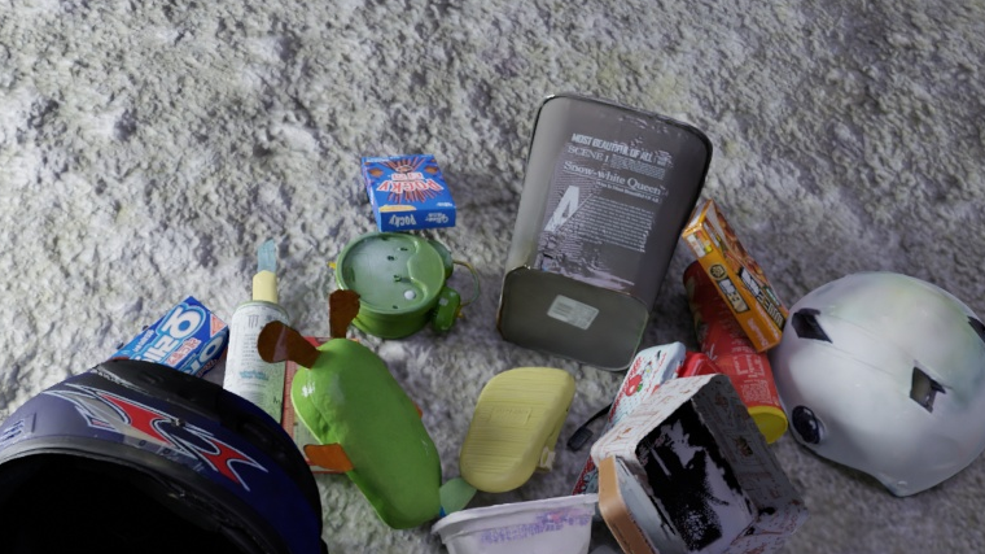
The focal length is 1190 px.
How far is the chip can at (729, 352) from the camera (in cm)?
127.7
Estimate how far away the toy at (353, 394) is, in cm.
112.6
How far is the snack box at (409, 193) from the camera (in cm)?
133.5
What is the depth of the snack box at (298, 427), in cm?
120.4
